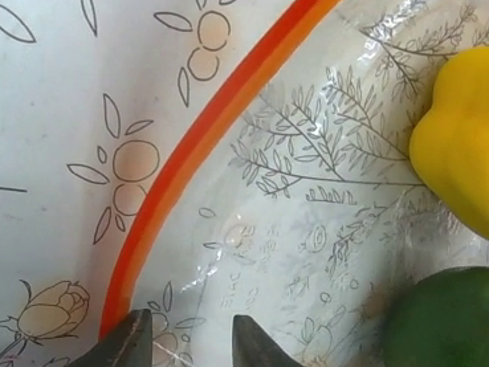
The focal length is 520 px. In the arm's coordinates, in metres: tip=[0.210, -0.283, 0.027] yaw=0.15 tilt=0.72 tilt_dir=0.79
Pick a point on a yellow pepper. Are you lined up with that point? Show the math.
Yellow pepper: at (477, 145)
Spot straight below the gripper: (171, 310)
Error right in the image: about 0.088 m
Error up in the image: about 0.045 m
Image right, in the arm's axes = (cos(yaw), sin(yaw)) = (cos(0.15), sin(0.15)) = (0.989, 0.149)
Image up, in the arm's axes = (-sin(yaw), cos(yaw)) = (-0.149, 0.989)
Move = error right * image right + error up * image up = 0.088 * (0.989, 0.149) + 0.045 * (-0.149, 0.989) = (0.080, 0.058) m
New position = tip + move = (0.210, -0.283) + (0.080, 0.058) = (0.290, -0.225) m
Length of the move = sqrt(0.080^2 + 0.058^2) = 0.099 m
Lined up (within 0.02 m)? 0.099 >= 0.02, so no
